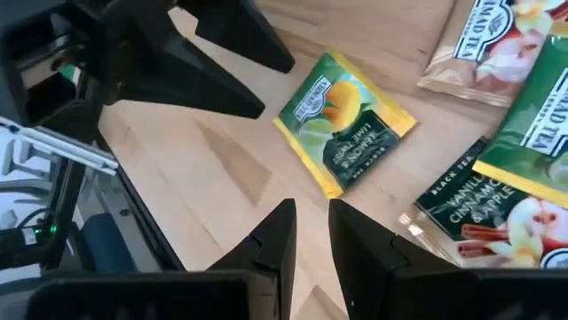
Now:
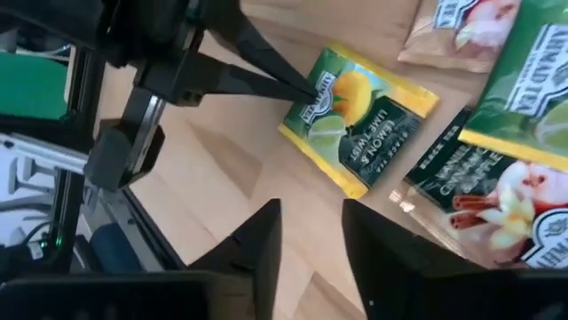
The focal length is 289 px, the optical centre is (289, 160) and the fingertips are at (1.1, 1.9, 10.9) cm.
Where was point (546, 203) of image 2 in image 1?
[555, 241]
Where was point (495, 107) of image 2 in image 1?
[512, 141]
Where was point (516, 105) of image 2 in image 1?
[533, 142]
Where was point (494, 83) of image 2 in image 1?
[512, 117]
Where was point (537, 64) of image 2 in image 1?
[556, 105]
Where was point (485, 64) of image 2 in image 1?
[505, 99]
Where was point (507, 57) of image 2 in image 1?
[526, 94]
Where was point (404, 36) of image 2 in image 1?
[425, 61]
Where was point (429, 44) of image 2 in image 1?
[450, 73]
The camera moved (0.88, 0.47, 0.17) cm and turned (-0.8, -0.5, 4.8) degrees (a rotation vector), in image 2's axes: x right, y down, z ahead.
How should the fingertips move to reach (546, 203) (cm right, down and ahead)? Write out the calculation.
Match in image 1: (555, 241)
Lens distortion: small
Corrected for the turn = (555, 241) rotated by (0.8, 0.5, -4.8) degrees = (565, 215)
Parallax in x = 565 - 546 = 19 px
Pixels from centre = 565 - 289 = 276 px
Depth = (focal length * move right - pixels from centre * move ahead) / parallax = (289 * 0.88 - 276 * 0.17) / 19 = (254.32 - 46.92) / 19 = 207.4 / 19 = 10.9 cm
Right of the camera = (x - centre x) * depth / focal length = (546 - 289) * 10.9 / 289 = 9.7 cm
Down from the camera = (y - centre y) * depth / focal length = (203 - 160) * 10.9 / 289 = 1.6 cm
From the fingertips = (right, down, depth) - fingertips = (9.7, 1.6, 10.9) - (1.1, 1.9, 10.9) = (8.6, -0.3, 0.0) cm
Between the fingers? no
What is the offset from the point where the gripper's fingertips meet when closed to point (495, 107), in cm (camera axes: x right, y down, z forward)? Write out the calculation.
Match in image 1: (512, 141)
Lens distortion: small
Corrected for the turn = (512, 141) rotated by (0.8, 0.5, -4.8) degrees = (514, 118)
Parallax in x = 514 - 495 = 19 px
Pixels from centre = 514 - 289 = 225 px
Depth = (focal length * move right - pixels from centre * move ahead) / parallax = (289 * 0.88 - 225 * 0.17) / 19 = (254.32 - 38.25) / 19 = 216.07 / 19 = 11.4 cm
Right of the camera = (x - centre x) * depth / focal length = (495 - 289) * 11.4 / 289 = 8.1 cm
Down from the camera = (y - centre y) * depth / focal length = (107 - 160) * 11.4 / 289 = -2.1 cm
From the fingertips = (right, down, depth) - fingertips = (8.1, -2.1, 11.4) - (1.1, 1.9, 10.9) = (7.0, -4.0, 0.5) cm
Between the fingers? no
